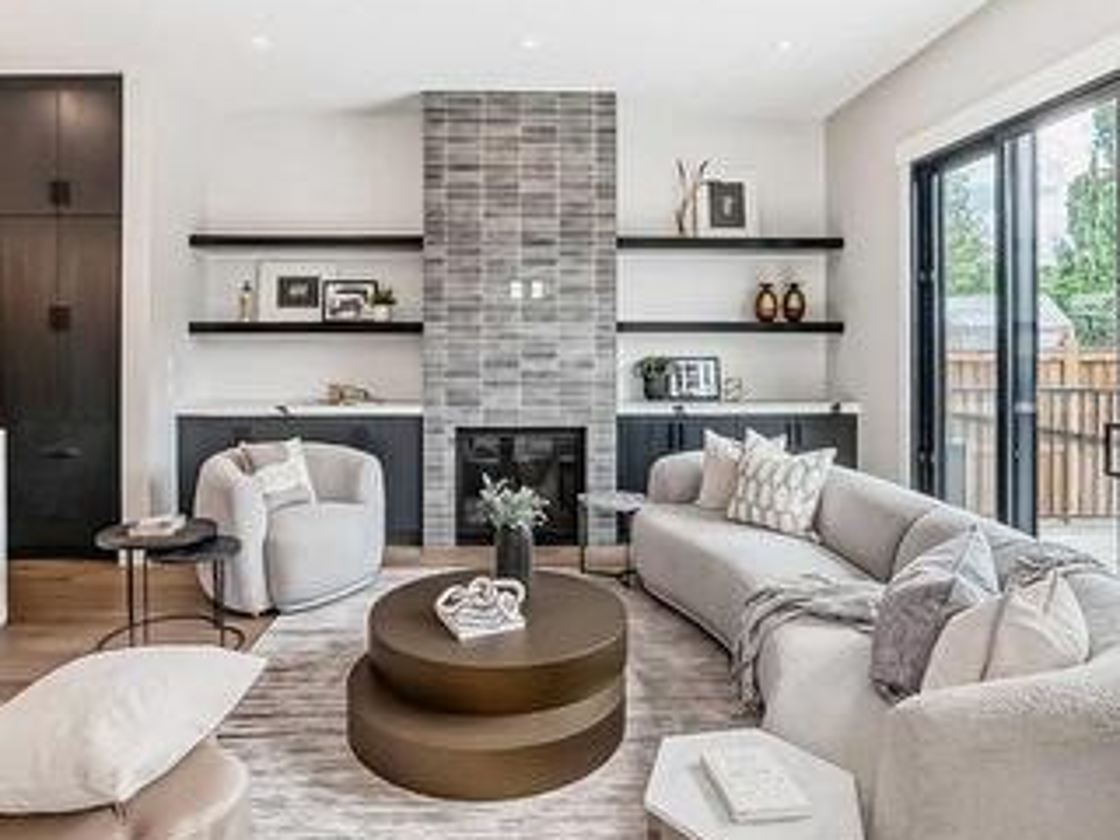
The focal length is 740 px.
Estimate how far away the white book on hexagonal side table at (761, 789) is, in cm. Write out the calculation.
Endpoints: (703, 751), (808, 815)
Physical span ≈ 24.5 cm
Span in the image = √((808 - 703)² + (815 - 751)²) = 123 px
Depth = focal length · physical span / span in the image = 740 · 24.5 / 123 = 147.4 cm
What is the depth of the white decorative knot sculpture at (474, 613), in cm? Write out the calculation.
Endpoints: (432, 608), (523, 608)
Physical span ≈ 29.9 cm
Span in the image = 523 - 432 = 91 px
Depth = focal length · physical span / span in the image = 740 · 29.9 / 91 = 243.1 cm
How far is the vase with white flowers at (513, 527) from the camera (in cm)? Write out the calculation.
Endpoints: (527, 485), (527, 589)
Physical span ≈ 38.3 cm
Span in the image = 589 - 485 = 104 px
Depth = focal length · physical span / span in the image = 740 · 38.3 / 104 = 272.5 cm
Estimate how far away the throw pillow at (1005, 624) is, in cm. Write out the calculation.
Endpoints: (924, 669), (1089, 628)
Physical span ≈ 37.2 cm
Span in the image = √((1089 - 924)² + (669 - 628)²) = 170 px
Depth = focal length · physical span / span in the image = 740 · 37.2 / 170 = 161.9 cm
